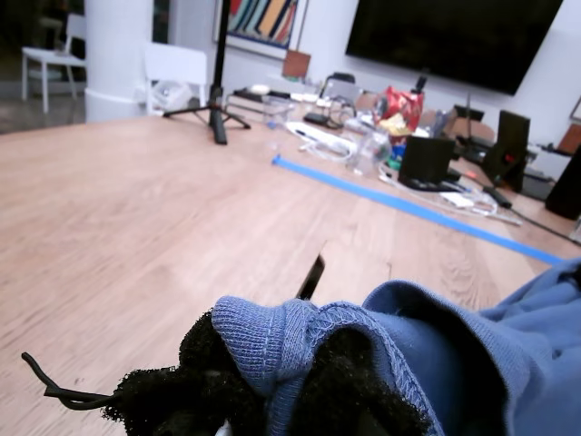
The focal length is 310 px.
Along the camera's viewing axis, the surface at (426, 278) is 0.37 metres out.
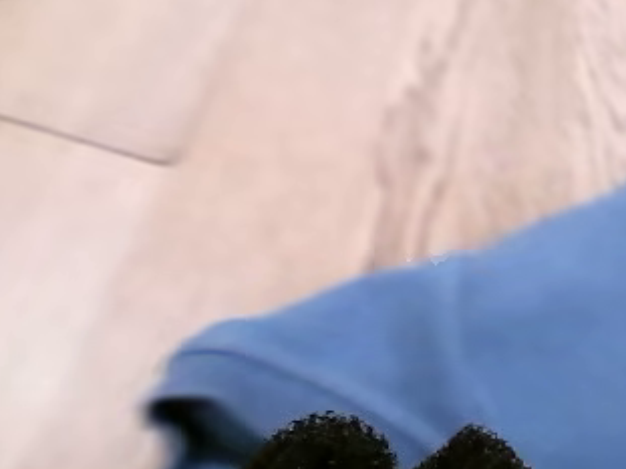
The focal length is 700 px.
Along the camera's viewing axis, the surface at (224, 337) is 0.16 metres out.
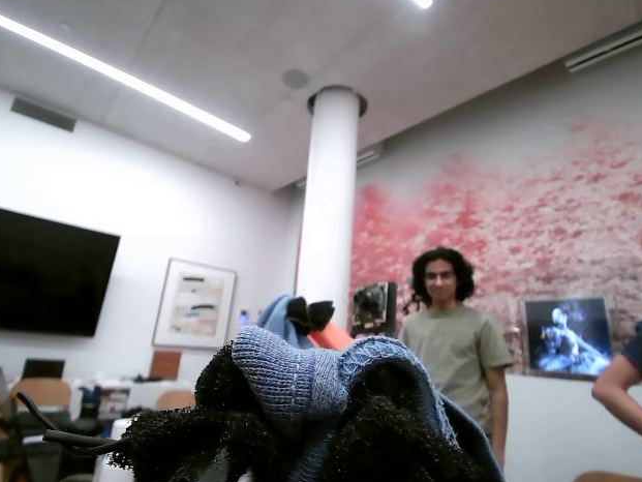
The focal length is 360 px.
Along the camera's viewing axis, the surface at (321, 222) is 1.97 metres out.
